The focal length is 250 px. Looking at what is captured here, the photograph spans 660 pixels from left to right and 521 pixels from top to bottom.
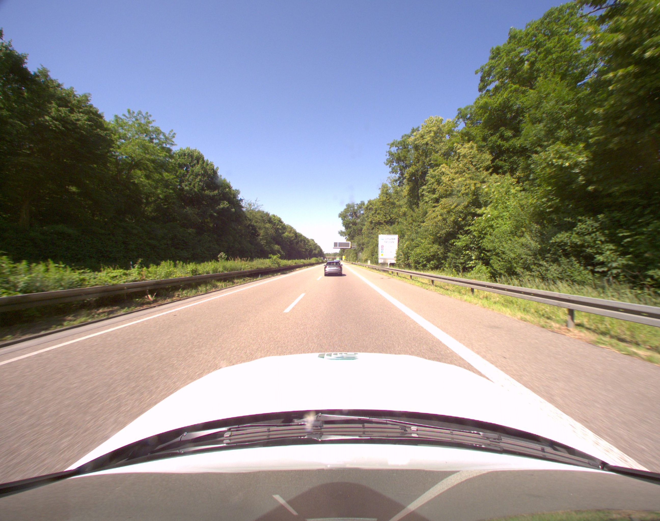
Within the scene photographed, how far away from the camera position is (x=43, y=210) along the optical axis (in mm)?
21745

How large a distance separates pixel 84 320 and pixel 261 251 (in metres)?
72.6

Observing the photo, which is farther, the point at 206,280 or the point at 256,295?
the point at 206,280

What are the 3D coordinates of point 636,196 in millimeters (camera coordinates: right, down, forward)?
(7439, -1520, 6079)

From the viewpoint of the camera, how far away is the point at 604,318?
5.35 m

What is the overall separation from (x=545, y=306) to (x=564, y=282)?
6.26 ft

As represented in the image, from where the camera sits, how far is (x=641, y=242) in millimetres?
6056

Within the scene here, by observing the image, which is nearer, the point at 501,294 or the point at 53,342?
the point at 53,342

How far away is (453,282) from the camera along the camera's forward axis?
1076cm

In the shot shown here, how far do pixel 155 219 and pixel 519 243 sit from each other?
48.3 metres

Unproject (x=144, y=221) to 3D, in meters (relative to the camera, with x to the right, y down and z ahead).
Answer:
(-26.36, -5.06, 34.20)

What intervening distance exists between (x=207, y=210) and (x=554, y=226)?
4909cm

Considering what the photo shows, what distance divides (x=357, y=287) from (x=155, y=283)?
8.95 m

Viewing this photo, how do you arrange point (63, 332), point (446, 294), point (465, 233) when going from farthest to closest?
1. point (465, 233)
2. point (446, 294)
3. point (63, 332)

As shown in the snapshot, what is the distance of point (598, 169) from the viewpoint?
22.3ft

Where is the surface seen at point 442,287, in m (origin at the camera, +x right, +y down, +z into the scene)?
(5.39, 1.39, 12.30)

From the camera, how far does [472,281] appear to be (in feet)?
30.4

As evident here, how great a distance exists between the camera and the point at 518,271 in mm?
10196

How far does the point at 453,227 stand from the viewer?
16022mm

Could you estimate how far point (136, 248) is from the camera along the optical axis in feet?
97.7

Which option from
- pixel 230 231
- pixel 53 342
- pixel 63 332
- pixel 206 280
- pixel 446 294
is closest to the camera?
pixel 53 342

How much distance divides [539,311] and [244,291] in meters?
11.1

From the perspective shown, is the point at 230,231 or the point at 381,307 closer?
the point at 381,307
